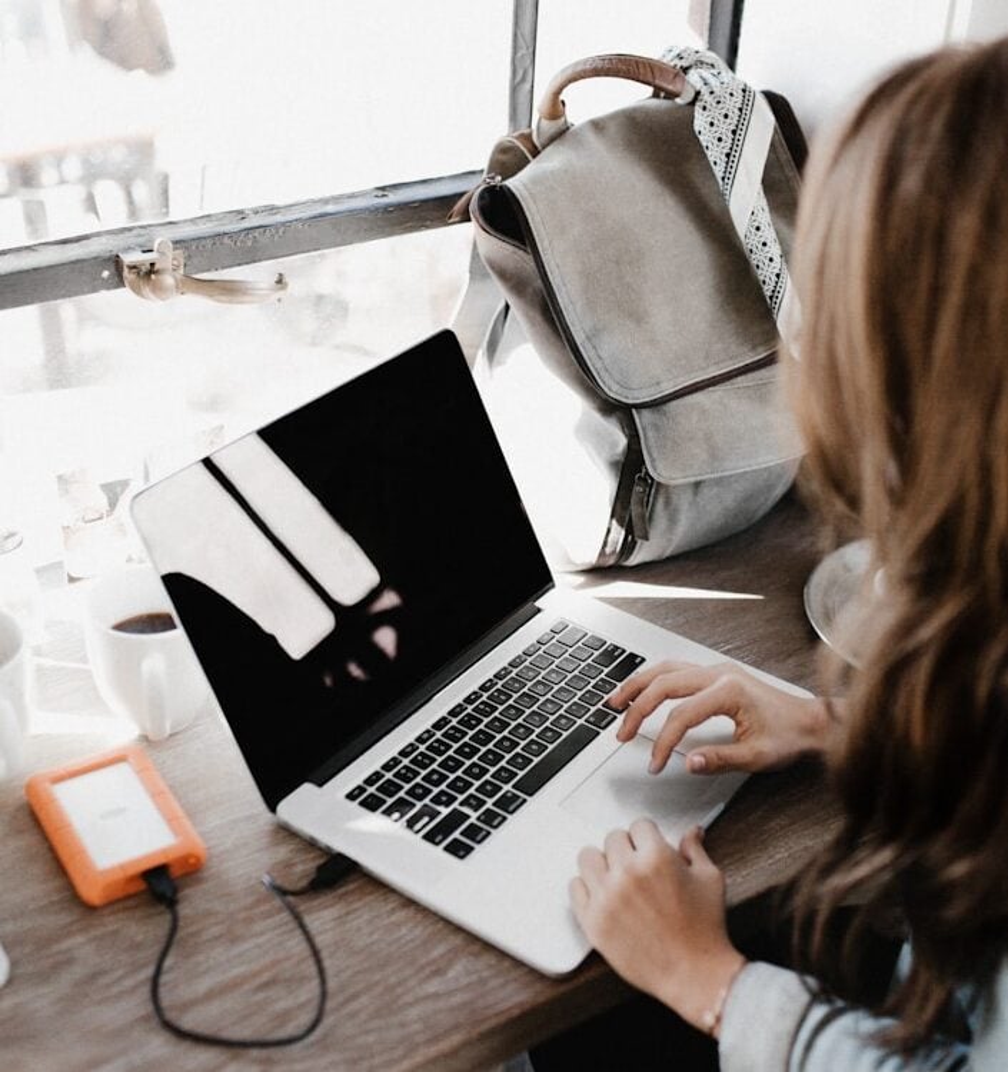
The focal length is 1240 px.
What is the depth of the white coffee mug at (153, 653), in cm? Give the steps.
Edges: (104, 574), (175, 734)
Real size ≈ 12.6 cm
Size in pixels = √((175 − 104)² + (734 − 574)²) = 175 px
Distance = focal length × real size ÷ size in pixels = 1240 × 12.6 ÷ 175 = 89.3 cm
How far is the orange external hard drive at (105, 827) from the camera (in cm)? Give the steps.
Edges: (50, 847), (177, 800)
Real size ≈ 8.7 cm
Size in pixels = √((177 − 50)² + (847 − 800)²) = 135 px
Distance = focal length × real size ÷ size in pixels = 1240 × 8.7 ÷ 135 = 79.9 cm
